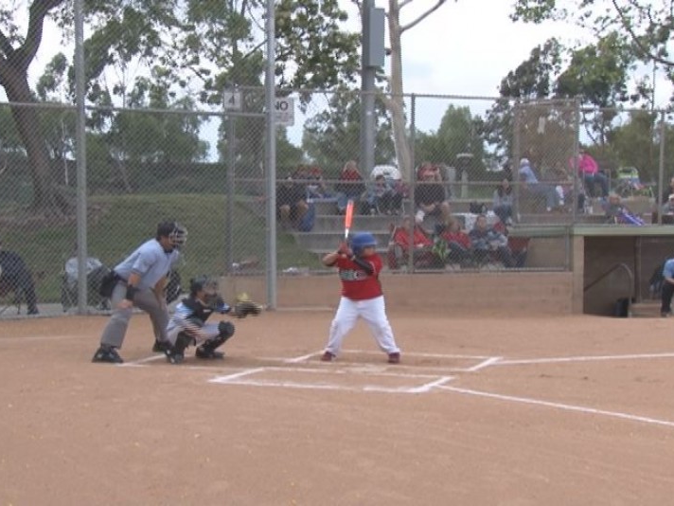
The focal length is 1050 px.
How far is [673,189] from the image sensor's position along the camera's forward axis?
1917cm

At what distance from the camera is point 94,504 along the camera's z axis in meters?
5.53

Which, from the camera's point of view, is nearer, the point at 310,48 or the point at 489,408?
the point at 489,408

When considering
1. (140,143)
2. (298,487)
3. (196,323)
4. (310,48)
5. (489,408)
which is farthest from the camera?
(310,48)

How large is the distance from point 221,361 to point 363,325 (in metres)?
3.97

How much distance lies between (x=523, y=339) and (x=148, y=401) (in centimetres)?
625

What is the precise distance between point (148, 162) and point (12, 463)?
986 centimetres

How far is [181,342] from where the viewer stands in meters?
10.7

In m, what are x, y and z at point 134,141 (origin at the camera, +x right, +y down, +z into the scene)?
(-3.01, -1.66, 15.60)

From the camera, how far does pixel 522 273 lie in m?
17.4

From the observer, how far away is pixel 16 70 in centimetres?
1490

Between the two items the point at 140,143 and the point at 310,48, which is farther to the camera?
the point at 310,48

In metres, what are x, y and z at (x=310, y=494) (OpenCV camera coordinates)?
(-0.15, 1.31, 5.69)

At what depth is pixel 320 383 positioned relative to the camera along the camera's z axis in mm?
9320

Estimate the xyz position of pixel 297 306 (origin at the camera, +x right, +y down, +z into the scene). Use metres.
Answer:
(-0.61, 0.83, 16.19)

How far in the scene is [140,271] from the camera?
10.4m

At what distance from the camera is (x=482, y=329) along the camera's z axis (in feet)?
46.7

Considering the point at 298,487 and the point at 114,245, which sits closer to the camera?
the point at 298,487

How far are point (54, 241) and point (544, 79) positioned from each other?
186ft

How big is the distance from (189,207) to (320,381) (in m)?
7.39

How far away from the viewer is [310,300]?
1625 cm

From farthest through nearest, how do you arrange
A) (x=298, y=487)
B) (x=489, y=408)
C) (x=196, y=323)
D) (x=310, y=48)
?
(x=310, y=48)
(x=196, y=323)
(x=489, y=408)
(x=298, y=487)

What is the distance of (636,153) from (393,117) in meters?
4.46
